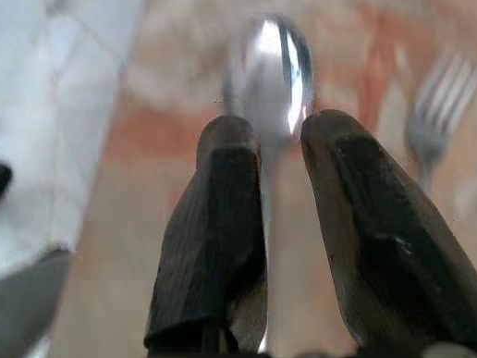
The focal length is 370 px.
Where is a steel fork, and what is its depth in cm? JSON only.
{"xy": [446, 93], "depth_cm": 17.8}
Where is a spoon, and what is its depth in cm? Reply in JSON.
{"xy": [269, 81], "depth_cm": 13.3}
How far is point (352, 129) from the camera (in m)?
0.083
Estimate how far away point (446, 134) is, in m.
0.170
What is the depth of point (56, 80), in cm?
87.7
